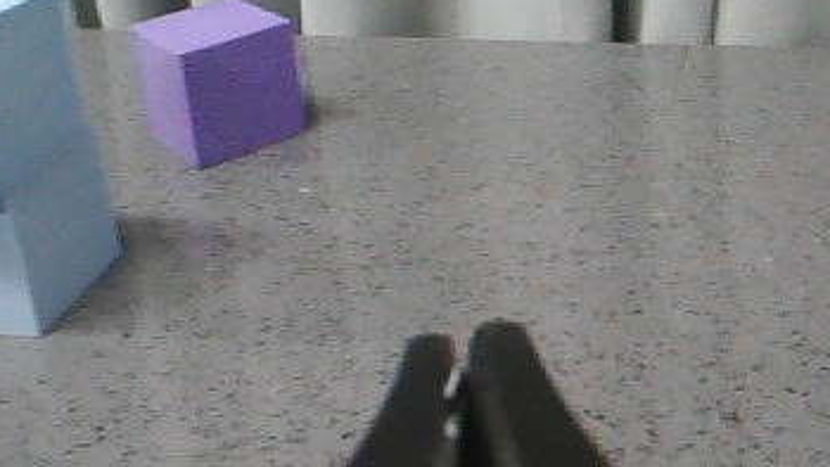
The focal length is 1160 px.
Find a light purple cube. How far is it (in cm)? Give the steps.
Location: (219, 77)
Edges: (142, 96), (296, 68)
Size in the image = √((296 − 142)² + (96 − 68)²) = 157 px
True size ≈ 7.8 cm
Depth = focal length × true size ÷ size in the image = 1160 × 7.8 ÷ 157 = 57.6 cm
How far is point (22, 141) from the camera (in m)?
0.421
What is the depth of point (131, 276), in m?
0.473
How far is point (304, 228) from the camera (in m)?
0.498
